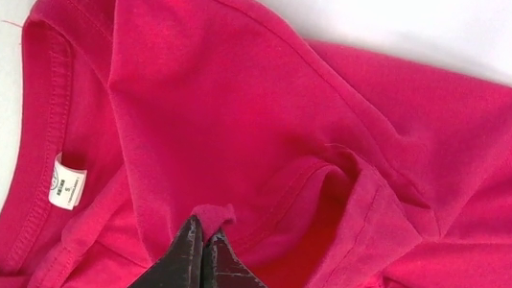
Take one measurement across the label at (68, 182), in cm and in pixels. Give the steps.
Actual size ≈ 1.8 cm
Edge pixels: (52, 179), (83, 186)
Apparent size = √((83 − 52)² + (186 − 179)²) = 32 px
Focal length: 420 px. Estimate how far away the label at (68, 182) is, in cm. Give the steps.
Distance from the camera = focal length × actual size / apparent size = 420 × 1.8 / 32 = 23.6 cm
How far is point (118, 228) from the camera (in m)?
0.257
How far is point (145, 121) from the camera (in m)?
0.215
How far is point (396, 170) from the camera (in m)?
0.238
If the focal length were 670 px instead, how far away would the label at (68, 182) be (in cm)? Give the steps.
Distance from the camera = focal length × actual size / apparent size = 670 × 1.8 / 32 = 37.7 cm
